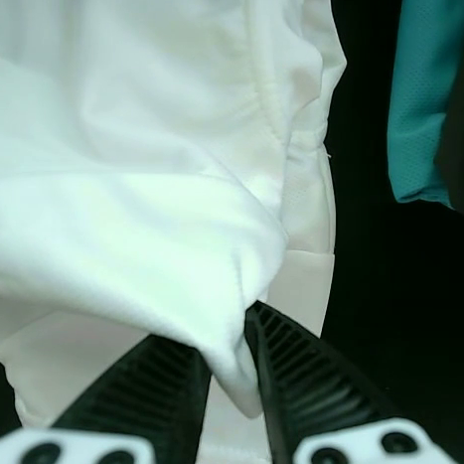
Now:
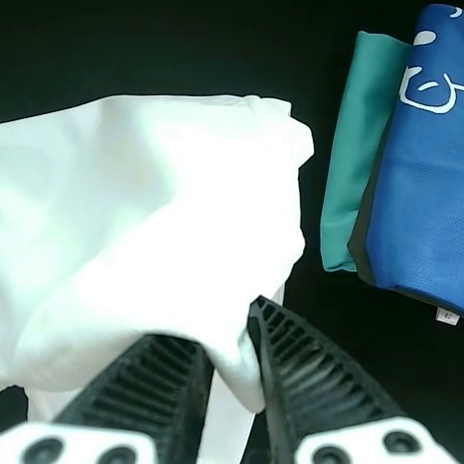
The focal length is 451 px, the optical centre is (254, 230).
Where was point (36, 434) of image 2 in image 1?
on the gripper
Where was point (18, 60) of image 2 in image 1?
out of view
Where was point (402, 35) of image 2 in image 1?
out of view
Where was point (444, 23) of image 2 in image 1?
out of view
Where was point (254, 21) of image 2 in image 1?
out of view
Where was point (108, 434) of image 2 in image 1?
on the gripper
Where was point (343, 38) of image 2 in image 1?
out of view
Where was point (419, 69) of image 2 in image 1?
out of view
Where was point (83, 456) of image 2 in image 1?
on the gripper
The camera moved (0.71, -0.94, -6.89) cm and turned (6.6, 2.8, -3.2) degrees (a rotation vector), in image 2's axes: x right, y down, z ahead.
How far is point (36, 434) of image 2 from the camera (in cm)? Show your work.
Match in image 1: it moves with the camera, so can't triangulate
Depth ≈ 7.6 cm
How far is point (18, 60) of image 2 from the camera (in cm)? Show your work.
Match in image 1: out of view, so can't triangulate
Depth ≈ 25.6 cm
